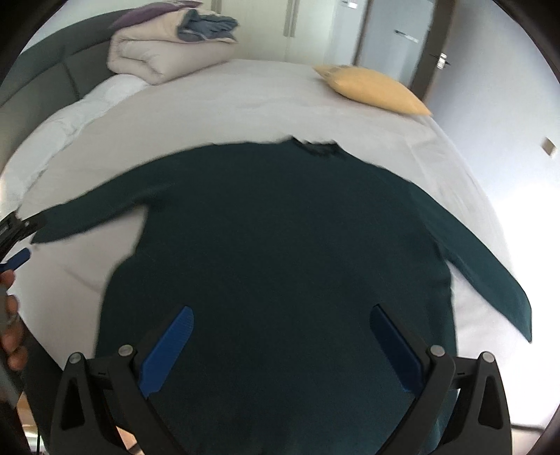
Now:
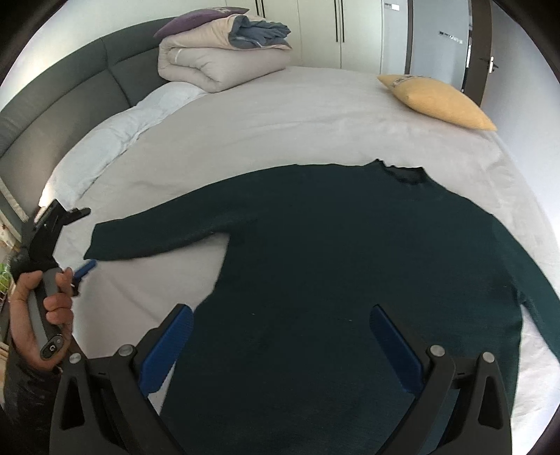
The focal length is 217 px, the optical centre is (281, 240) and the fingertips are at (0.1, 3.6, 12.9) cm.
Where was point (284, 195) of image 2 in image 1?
[199, 169]
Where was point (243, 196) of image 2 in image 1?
[164, 172]
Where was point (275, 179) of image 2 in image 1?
[194, 157]
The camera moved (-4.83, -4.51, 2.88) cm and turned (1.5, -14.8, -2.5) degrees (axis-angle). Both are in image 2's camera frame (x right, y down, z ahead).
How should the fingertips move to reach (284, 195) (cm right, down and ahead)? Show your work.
Match in image 1: (199, 169)
Lens distortion: too large to triangulate
Depth by eye ≈ 32.1 cm
Right of the camera = (x - centre x) · depth / focal length = (284 - 281) · 32.1 / 217 = 0.4 cm
Down from the camera = (y - centre y) · depth / focal length = (195 - 240) · 32.1 / 217 = -6.7 cm
From the fingertips = (right, down, depth) - fingertips = (0.4, -6.7, 32.1) - (0.1, 3.6, 12.9) = (0.3, -10.3, 19.2) cm
If I closed now, would that point be between the fingertips? no
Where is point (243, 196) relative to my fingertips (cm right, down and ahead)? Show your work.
Match in image 1: (164, 172)
Lens distortion: too large to triangulate
Depth by eye ≈ 33.4 cm
Right of the camera ≈ -6.1 cm
Down from the camera ≈ -6.9 cm
From the fingertips = (right, down, depth) - fingertips = (-6.1, -6.9, 33.4) - (0.1, 3.6, 12.9) = (-6.2, -10.5, 20.5) cm
If I closed now, would that point be between the fingertips? no
